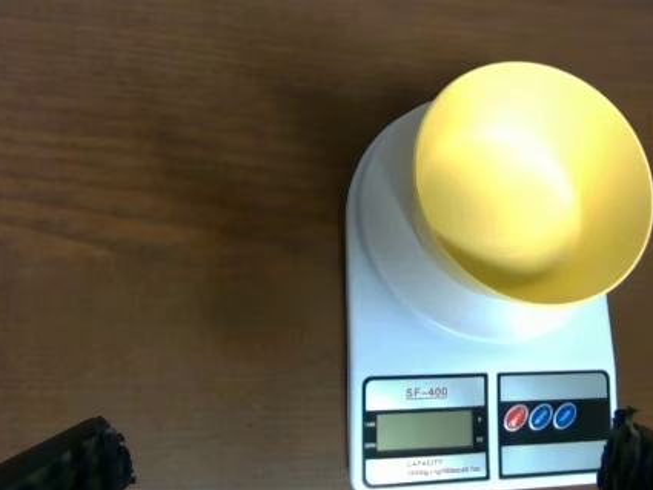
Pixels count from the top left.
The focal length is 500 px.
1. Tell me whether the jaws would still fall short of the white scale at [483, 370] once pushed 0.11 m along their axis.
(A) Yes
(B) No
(A) Yes
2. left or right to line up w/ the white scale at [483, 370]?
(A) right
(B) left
(A) right
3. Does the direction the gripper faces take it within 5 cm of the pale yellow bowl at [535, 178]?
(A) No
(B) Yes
(A) No
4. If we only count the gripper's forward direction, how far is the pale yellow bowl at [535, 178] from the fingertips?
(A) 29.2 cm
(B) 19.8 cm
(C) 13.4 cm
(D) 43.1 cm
(B) 19.8 cm
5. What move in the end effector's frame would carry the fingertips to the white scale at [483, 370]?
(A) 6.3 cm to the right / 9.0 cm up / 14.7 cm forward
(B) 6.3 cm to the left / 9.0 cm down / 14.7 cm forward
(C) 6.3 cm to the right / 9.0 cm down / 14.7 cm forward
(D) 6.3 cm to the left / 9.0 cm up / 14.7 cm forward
(C) 6.3 cm to the right / 9.0 cm down / 14.7 cm forward
